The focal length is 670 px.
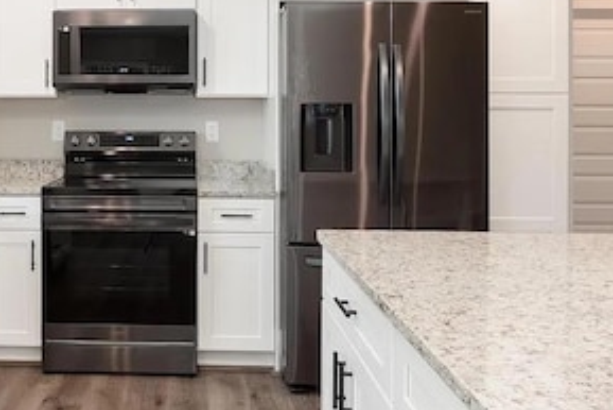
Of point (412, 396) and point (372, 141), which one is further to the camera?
point (372, 141)

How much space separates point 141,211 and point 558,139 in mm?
2037

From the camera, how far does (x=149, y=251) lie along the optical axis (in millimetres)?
3233

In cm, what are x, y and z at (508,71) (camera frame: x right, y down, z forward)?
(94, -66, 346)

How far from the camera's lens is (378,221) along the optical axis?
10.6 ft

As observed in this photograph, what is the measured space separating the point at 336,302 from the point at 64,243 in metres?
1.69

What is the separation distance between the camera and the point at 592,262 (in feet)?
6.03

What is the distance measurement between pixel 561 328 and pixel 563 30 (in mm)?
2564

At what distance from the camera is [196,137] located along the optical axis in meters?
3.75

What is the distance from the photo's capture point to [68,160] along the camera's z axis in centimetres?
362

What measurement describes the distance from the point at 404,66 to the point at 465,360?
2244 mm

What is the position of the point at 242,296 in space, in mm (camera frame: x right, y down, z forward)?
(-333, 449, 3436)

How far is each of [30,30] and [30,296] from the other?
55.0 inches

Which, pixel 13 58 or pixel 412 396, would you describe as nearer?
pixel 412 396

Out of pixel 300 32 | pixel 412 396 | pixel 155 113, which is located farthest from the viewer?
pixel 155 113

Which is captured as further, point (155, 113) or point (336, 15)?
point (155, 113)

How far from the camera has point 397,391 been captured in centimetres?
144

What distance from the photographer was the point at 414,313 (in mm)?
1320

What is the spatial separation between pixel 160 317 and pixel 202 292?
0.25 m

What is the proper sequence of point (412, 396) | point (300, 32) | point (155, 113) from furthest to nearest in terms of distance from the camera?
point (155, 113)
point (300, 32)
point (412, 396)

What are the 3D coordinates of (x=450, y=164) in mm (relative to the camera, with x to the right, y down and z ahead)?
(629, -199, 3257)

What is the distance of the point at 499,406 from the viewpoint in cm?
93

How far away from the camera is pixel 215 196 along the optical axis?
10.9ft
